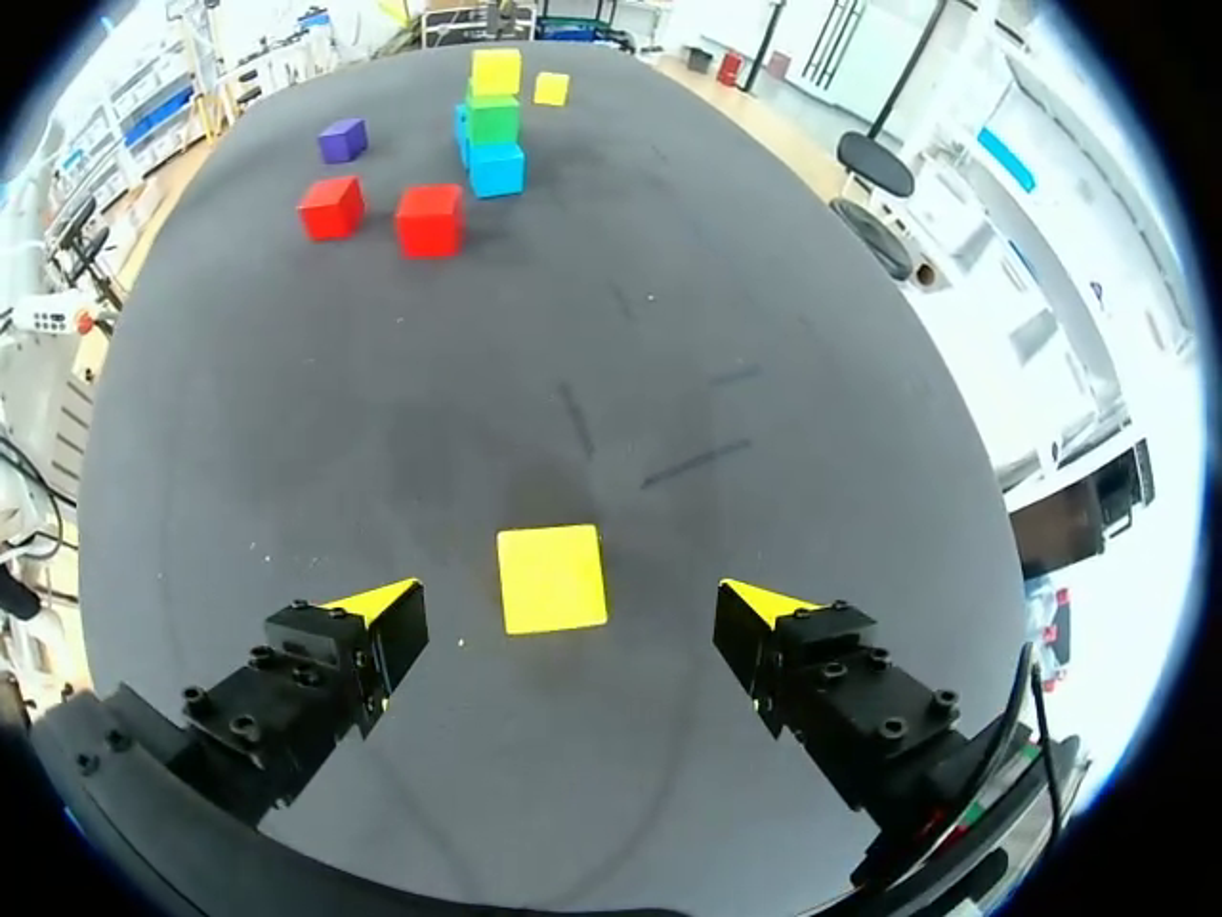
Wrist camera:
- If you kept only the pixel columns with index above width / 2, would the purple cube at x=346, y=138 still be visible?
- no
- If this photo were converted to a disparity image with closer points shown lighter, which would be darker, the red cube at x=430, y=209 or the yellow cube at x=554, y=591?
- the red cube
- With +z pointing forward from the camera, does the red cube at x=430, y=209 have the lesser z coordinate compared with the yellow cube at x=554, y=591?
- no
- Two claims: the yellow cube at x=554, y=591 is to the left of the purple cube at x=346, y=138, or the yellow cube at x=554, y=591 is to the right of the purple cube at x=346, y=138, from the camera's view. Which direction appears in the true claim: right or left?
- right
